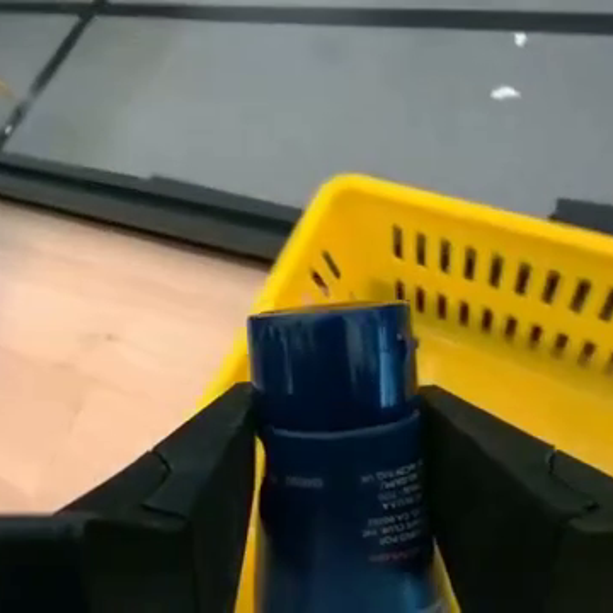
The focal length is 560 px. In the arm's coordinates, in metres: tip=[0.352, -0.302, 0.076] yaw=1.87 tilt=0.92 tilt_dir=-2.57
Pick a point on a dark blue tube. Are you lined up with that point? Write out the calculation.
Dark blue tube: at (329, 368)
Where the gripper would land, going straight down: (331, 407)
Error right in the image ~ 0.006 m
Error up in the image ~ -0.003 m
Image right, in the arm's axes = (cos(yaw), sin(yaw)) = (cos(1.87), sin(1.87)) = (-0.295, 0.956)
Image up, in the arm's axes = (-sin(yaw), cos(yaw)) = (-0.956, -0.295)
Move = error right * image right + error up * image up = 0.006 * (-0.295, 0.956) + (-0.003) * (-0.956, -0.295) = (0.001, 0.007) m
Target = tip + move = (0.352, -0.302) + (0.001, 0.007) = (0.353, -0.295) m
Length of the move = sqrt(0.001**2 + 0.007**2) = 0.007 m
Lined up (within 0.02 m)? 0.007 < 0.02, so yes
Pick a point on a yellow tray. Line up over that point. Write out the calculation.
Yellow tray: at (530, 324)
Where the gripper would land, going straight down: (331, 407)
Error right in the image ~ 0.047 m
Error up in the image ~ 0.037 m
Image right, in the arm's axes = (cos(yaw), sin(yaw)) = (cos(1.87), sin(1.87)) = (-0.295, 0.956)
Image up, in the arm's axes = (-sin(yaw), cos(yaw)) = (-0.956, -0.295)
Move = error right * image right + error up * image up = 0.047 * (-0.295, 0.956) + 0.037 * (-0.956, -0.295) = (-0.049, 0.034) m
Target = tip + move = (0.352, -0.302) + (-0.049, 0.034) = (0.303, -0.268) m
Length of the move = sqrt((-0.049)**2 + 0.034**2) = 0.060 m
Already lined up (within 0.02 m)? 0.060 >= 0.02, so no
